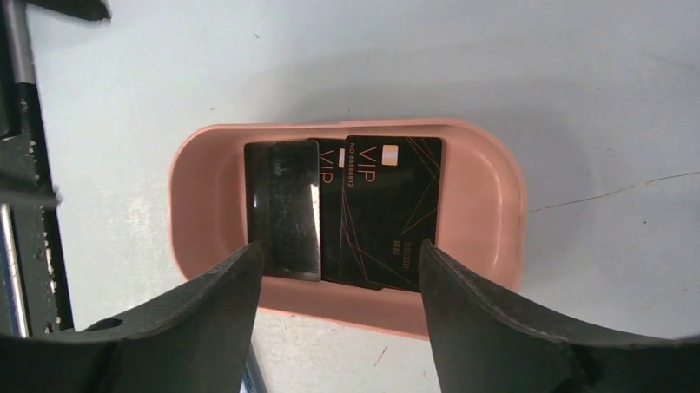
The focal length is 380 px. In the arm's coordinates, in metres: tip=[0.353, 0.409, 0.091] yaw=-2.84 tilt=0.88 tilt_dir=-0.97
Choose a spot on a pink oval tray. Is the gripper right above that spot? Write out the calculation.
Pink oval tray: pixel (493, 208)
Spot straight below the gripper: (380, 230)
Gap right in the picture ≈ 0.061 m
Gap up in the picture ≈ 0.014 m
Picture right, in the arm's axes = (cos(yaw), sin(yaw)) = (cos(-2.84), sin(-2.84)) = (-0.955, -0.297)
Picture up, in the arm's axes = (-sin(yaw), cos(yaw)) = (0.297, -0.955)
Move = gap right · picture right + gap up · picture up = 0.061 · (-0.955, -0.297) + 0.014 · (0.297, -0.955) = (-0.054, -0.031) m
Goal = tip + move = (0.353, 0.409) + (-0.054, -0.031) = (0.299, 0.378) m
Distance to move = √((-0.054)² + (-0.031)²) = 0.062 m
Lined up (within 0.02 m)? 0.062 ≥ 0.02, so no
